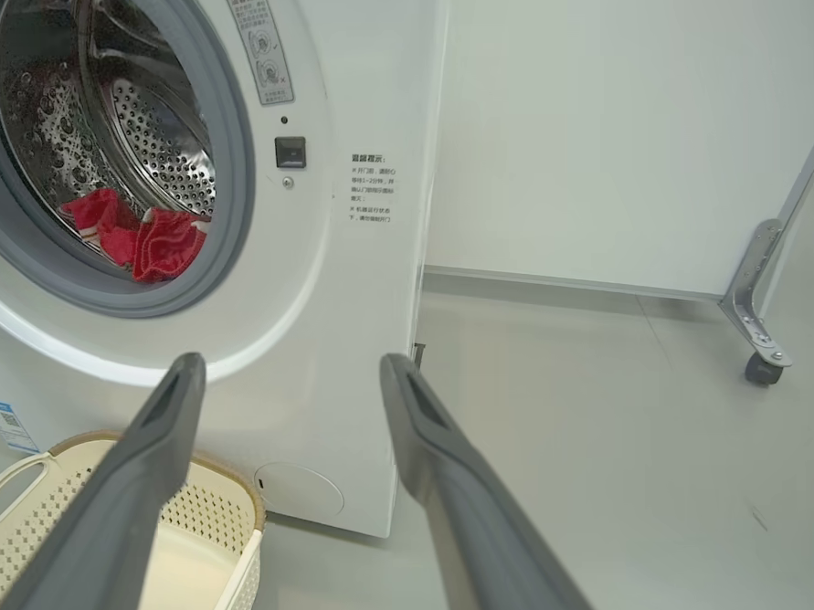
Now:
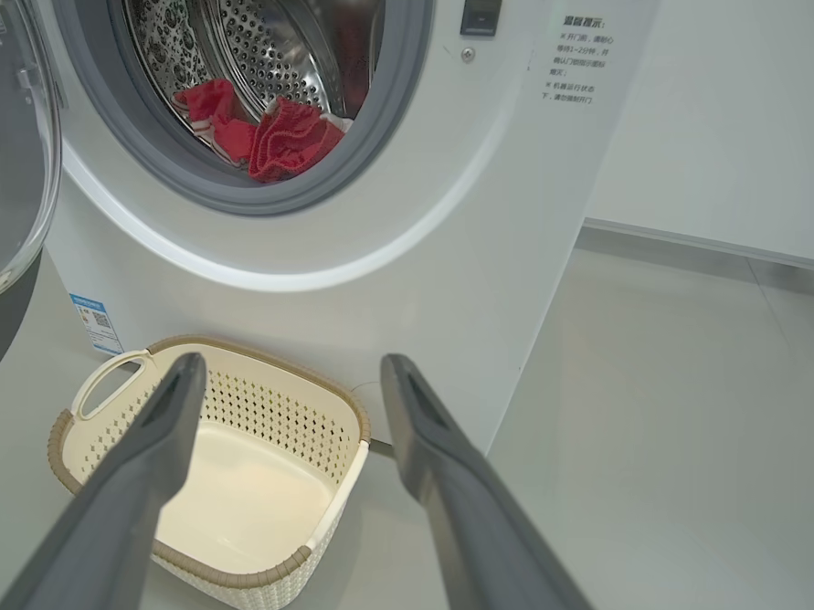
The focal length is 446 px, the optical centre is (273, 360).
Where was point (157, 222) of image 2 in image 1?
[51, 327]
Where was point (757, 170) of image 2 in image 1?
[624, 216]
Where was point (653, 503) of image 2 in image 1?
[557, 547]
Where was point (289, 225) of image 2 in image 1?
[170, 325]
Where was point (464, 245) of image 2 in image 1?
[319, 339]
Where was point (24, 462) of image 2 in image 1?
out of view
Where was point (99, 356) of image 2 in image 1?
[12, 453]
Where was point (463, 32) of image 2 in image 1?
[279, 165]
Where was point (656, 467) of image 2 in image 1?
[558, 509]
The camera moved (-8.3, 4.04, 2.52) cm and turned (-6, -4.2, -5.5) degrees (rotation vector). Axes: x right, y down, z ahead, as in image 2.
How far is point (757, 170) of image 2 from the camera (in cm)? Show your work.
Same point in image 1: (624, 216)
Lens distortion: too large to triangulate
Depth ≈ 72.4 cm
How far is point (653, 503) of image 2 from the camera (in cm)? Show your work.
Same point in image 1: (557, 547)
Lens distortion: too large to triangulate
Depth ≈ 52.0 cm
